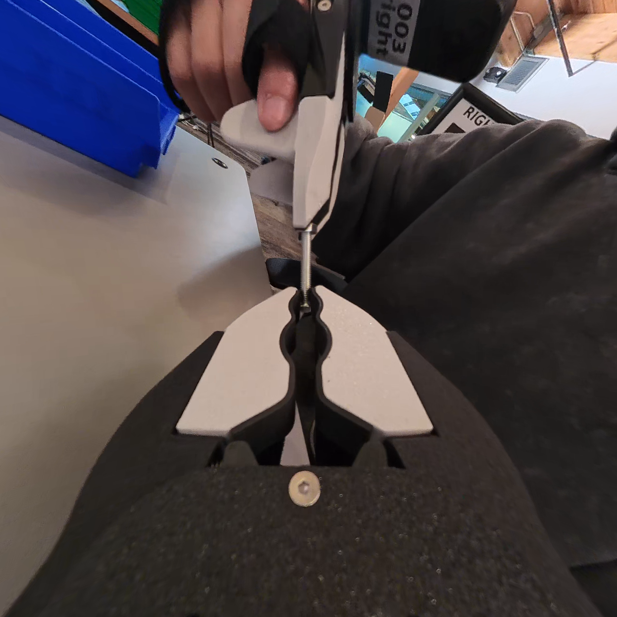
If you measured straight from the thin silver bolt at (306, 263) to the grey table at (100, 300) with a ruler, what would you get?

17.2 centimetres

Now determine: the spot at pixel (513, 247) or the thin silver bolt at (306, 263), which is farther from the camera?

the spot at pixel (513, 247)

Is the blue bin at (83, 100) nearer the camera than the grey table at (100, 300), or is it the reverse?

the grey table

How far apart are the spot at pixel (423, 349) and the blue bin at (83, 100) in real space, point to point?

43.8 centimetres

